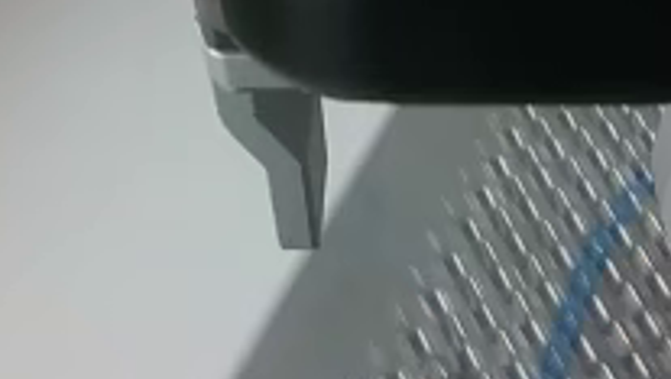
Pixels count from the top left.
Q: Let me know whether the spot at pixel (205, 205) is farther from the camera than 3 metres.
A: no
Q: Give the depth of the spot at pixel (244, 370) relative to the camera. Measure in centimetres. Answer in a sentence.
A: Relative to the camera, the spot at pixel (244, 370) sits at a depth of 38.5 centimetres.
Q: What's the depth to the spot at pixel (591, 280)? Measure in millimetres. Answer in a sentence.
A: Seen from the camera, the spot at pixel (591, 280) lies at a depth of 395 millimetres.
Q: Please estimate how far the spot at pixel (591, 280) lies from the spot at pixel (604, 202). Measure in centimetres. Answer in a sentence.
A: The spot at pixel (604, 202) lies at a distance from the spot at pixel (591, 280) of about 4.4 centimetres.
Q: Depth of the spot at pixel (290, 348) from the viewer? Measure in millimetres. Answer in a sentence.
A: The z-distance from the camera to the spot at pixel (290, 348) is 389 millimetres.
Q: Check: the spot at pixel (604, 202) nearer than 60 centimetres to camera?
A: yes
